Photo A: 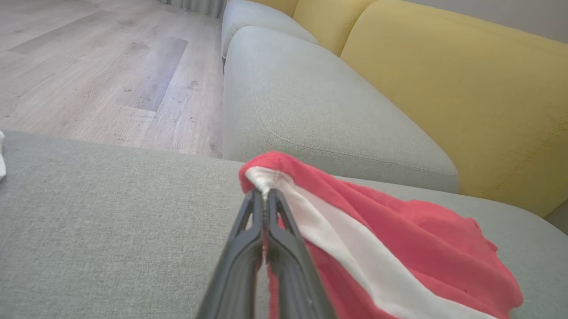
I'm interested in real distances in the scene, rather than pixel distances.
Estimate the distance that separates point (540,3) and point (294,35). The distance from point (540,3) to point (294,35) is 998 mm.
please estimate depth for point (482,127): Point (482,127) sits 696 mm from the camera.
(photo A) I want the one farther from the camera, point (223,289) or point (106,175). From the camera's viewpoint, the farther of point (223,289) and point (106,175) is point (106,175).
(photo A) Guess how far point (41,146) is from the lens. Measured from the camera, point (41,146) is 246 mm away.
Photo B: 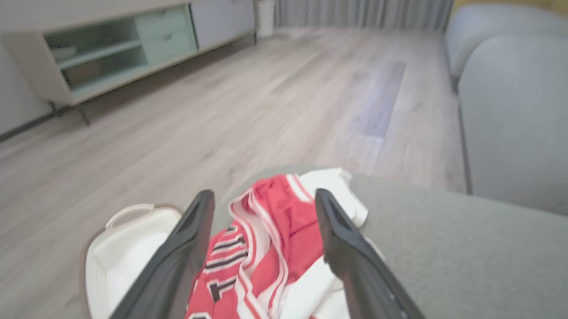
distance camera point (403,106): Point (403,106) is at a depth of 1414 mm.
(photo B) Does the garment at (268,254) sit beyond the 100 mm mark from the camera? yes
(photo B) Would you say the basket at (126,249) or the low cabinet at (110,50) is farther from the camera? Of the pair the basket at (126,249) and the low cabinet at (110,50), the one farther out is the low cabinet.
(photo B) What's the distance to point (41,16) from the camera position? The camera is separated from point (41,16) by 1325 mm.
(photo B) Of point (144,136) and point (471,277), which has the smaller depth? Between point (144,136) and point (471,277), the lens is nearest to point (471,277).
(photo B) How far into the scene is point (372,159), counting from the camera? The distance between the camera and point (372,159) comes out to 1042 mm.
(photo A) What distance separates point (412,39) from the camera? The distance from the camera to point (412,39) is 1012 mm.
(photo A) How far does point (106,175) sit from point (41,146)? A string stretched from point (41,146) to point (106,175) would measure 88 mm.
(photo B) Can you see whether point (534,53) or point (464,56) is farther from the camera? Ranking point (534,53) and point (464,56) by depth, the farther comes out as point (464,56).
